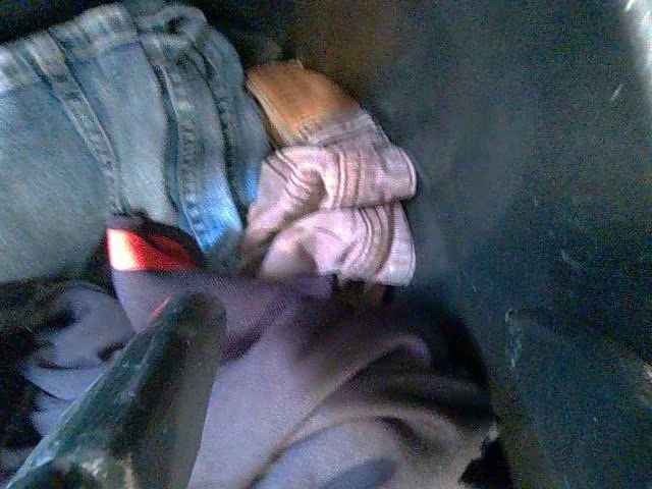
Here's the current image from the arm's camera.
1. I want to know how far the surface at (106,33) is from the camera.
17.7 centimeters.
2. Is the surface at (558,392) located more distant from the camera compared to the surface at (552,205)?
No.
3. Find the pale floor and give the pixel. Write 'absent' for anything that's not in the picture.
absent
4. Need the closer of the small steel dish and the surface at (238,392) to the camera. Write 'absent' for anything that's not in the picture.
absent
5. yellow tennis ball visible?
No.
